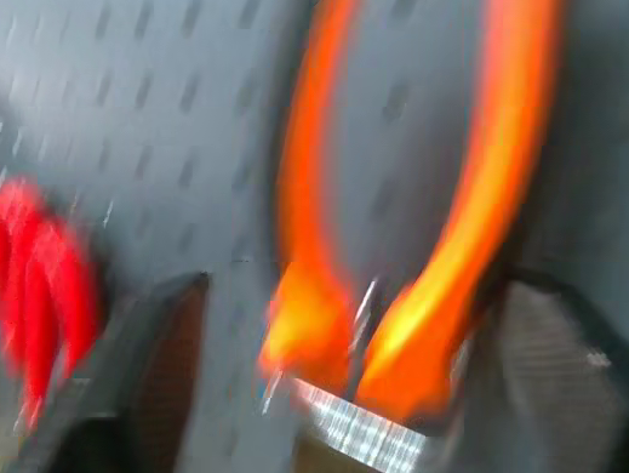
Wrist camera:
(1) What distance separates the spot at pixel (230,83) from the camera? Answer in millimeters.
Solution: 143 millimetres.
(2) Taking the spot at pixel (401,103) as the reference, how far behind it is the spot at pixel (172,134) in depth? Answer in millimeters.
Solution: 45 millimetres.
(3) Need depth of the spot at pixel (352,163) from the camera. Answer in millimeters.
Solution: 125 millimetres.
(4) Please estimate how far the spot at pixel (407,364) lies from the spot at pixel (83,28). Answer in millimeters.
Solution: 176 millimetres.
